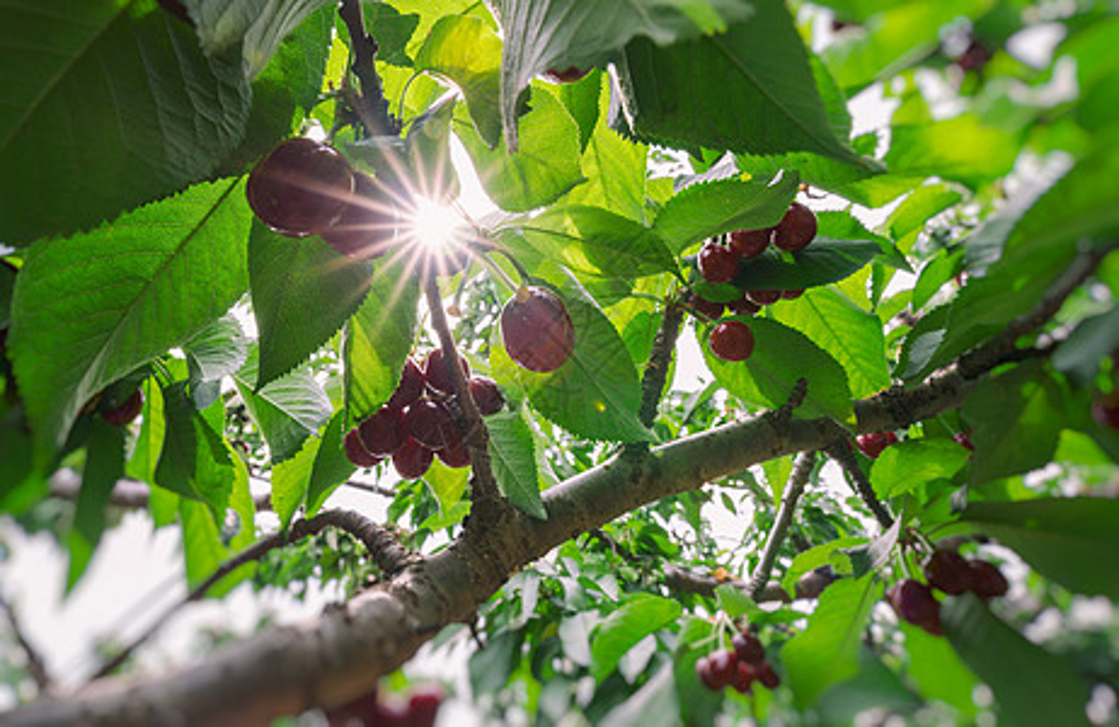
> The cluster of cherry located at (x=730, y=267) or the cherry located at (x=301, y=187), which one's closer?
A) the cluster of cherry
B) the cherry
B
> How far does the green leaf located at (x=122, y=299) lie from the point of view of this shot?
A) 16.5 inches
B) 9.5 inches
B
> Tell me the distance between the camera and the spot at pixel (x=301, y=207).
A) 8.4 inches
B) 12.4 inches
A
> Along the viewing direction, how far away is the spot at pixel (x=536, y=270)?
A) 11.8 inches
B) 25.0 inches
A
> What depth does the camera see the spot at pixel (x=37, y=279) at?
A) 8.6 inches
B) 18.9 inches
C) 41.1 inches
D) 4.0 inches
A
